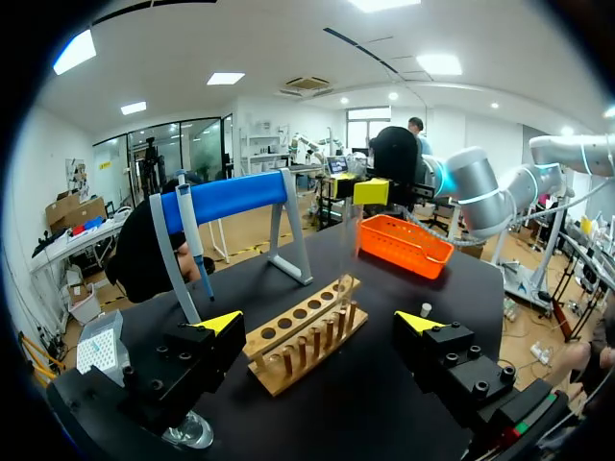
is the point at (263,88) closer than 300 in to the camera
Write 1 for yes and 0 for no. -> 1
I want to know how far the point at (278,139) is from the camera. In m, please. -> 4.630
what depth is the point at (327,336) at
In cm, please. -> 31.2
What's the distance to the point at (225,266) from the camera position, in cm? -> 192.8
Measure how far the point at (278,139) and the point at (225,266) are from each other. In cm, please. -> 389.4
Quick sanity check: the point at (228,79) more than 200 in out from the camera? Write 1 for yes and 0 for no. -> 0
